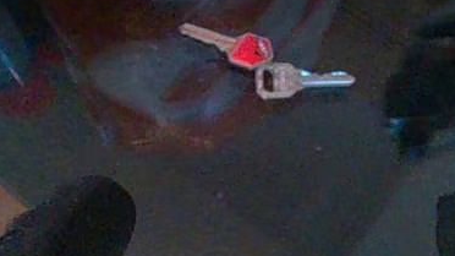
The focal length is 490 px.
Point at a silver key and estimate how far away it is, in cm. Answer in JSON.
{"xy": [278, 80], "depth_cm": 23.7}
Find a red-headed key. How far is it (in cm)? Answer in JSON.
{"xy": [248, 49], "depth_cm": 24.5}
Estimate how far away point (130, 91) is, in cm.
24.1
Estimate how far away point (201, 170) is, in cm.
22.4
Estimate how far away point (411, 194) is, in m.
0.220
